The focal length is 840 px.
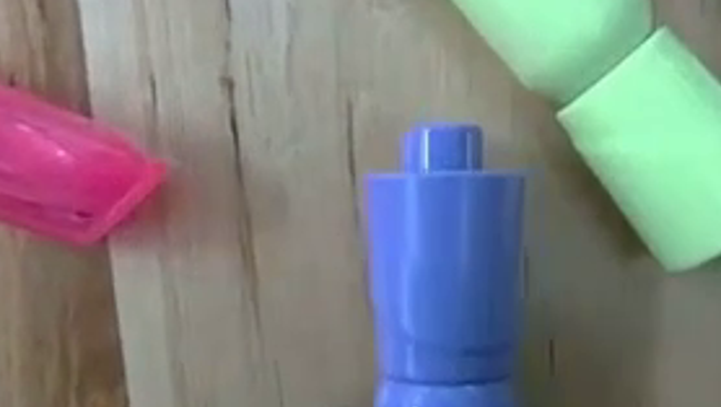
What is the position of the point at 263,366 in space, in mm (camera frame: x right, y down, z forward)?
(-10, 16, 83)

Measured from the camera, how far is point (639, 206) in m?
0.08

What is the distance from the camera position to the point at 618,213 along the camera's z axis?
0.08 metres

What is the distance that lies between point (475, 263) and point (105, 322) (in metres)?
0.04

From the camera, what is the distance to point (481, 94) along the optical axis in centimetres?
8.4

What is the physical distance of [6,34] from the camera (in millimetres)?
81

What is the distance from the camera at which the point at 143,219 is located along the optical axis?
82mm

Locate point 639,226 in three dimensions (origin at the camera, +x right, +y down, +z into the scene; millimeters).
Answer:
(27, 2, 81)

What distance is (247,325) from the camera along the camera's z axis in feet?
0.27

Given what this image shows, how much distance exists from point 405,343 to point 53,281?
0.114 feet

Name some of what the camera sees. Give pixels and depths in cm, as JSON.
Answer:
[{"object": "purple marker", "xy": [444, 335], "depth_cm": 7.8}, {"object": "yellow highlighter", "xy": [566, 50], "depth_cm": 7.7}]

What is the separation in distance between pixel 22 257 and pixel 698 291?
0.222ft

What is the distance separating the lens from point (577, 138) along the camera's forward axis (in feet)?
0.27

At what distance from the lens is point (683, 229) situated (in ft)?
0.26

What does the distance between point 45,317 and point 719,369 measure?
0.07 m
